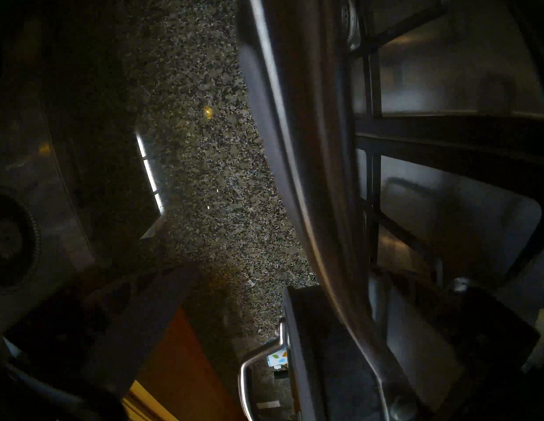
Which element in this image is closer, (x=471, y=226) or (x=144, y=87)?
(x=471, y=226)

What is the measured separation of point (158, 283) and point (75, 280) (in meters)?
0.640

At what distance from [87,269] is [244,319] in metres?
0.477

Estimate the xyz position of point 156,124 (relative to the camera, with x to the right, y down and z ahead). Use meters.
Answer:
(-0.256, -0.190, 0.446)

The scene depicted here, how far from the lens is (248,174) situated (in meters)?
0.504

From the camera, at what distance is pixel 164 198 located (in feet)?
1.675

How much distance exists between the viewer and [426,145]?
12.8cm

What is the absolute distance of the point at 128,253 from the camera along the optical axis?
558 mm

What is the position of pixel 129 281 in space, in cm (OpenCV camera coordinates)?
(-5.2, 2.6, 7.3)

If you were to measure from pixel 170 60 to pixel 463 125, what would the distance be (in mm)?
514

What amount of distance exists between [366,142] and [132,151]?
19.43 inches

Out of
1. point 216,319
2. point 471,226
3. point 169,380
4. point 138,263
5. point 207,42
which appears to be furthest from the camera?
point 216,319

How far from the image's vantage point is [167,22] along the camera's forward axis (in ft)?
1.207

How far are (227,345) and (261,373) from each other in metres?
0.215

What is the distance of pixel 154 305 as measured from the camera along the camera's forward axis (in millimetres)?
77

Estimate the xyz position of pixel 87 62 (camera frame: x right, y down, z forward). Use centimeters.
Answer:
(-42.0, -33.5, 37.4)

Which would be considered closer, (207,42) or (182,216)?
(207,42)

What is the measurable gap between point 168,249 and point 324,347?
553 mm

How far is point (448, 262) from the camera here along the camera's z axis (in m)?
0.127

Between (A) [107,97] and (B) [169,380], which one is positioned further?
(B) [169,380]

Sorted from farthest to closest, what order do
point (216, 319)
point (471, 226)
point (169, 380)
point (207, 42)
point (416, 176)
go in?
point (216, 319) > point (169, 380) > point (207, 42) > point (416, 176) > point (471, 226)

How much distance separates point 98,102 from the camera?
413mm

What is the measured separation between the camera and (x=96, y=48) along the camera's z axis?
14.38 inches
